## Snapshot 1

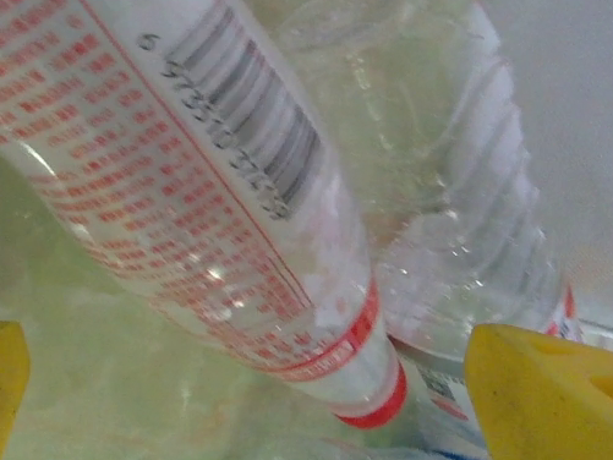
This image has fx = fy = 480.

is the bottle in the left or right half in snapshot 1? left
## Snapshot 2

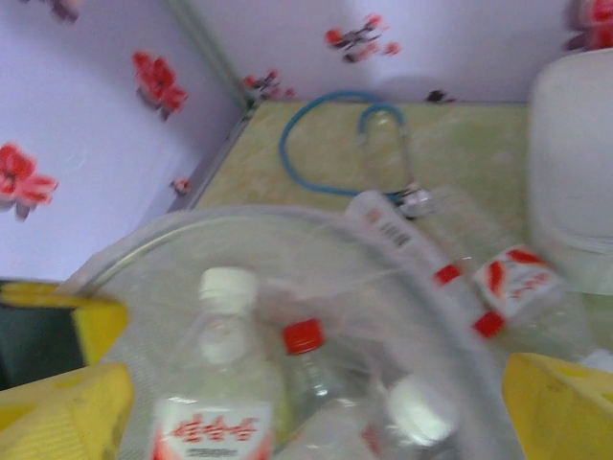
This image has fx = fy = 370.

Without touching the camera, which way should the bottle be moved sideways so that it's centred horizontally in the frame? left
